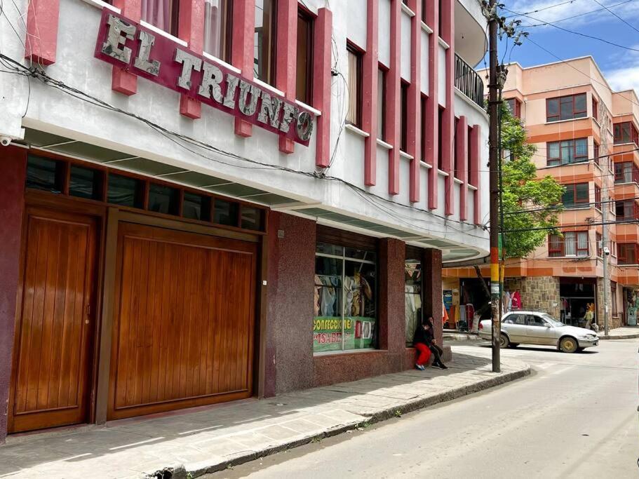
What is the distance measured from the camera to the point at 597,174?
40.3 m

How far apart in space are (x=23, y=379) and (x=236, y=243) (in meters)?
4.16

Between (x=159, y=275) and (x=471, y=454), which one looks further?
(x=159, y=275)

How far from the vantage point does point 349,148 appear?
11.4 meters

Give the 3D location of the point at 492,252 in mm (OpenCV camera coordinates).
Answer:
(4377, 321, 15216)

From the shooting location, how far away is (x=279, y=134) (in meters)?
9.26

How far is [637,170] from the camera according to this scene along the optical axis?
4658cm

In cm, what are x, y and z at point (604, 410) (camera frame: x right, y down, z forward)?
(487, 293, 1026)

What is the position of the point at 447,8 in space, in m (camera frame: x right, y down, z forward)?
(3.41, -6.17, 16.03)

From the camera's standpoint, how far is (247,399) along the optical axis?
10407 millimetres

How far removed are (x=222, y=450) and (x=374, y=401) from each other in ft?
13.4

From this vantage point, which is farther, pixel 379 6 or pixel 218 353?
pixel 379 6

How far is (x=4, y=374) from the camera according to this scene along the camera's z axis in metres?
6.71

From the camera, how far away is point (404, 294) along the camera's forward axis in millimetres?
15147

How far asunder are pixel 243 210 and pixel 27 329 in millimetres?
4269

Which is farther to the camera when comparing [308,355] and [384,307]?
[384,307]

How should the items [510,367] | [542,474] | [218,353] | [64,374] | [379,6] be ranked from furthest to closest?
[510,367] → [379,6] → [218,353] → [64,374] → [542,474]

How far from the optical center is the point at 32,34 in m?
6.00

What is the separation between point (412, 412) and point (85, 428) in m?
5.37

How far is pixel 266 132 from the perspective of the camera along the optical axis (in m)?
9.14

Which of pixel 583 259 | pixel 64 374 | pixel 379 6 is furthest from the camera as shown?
pixel 583 259

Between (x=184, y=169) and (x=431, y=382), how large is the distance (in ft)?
24.9

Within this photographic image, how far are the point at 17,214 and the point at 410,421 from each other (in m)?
6.43
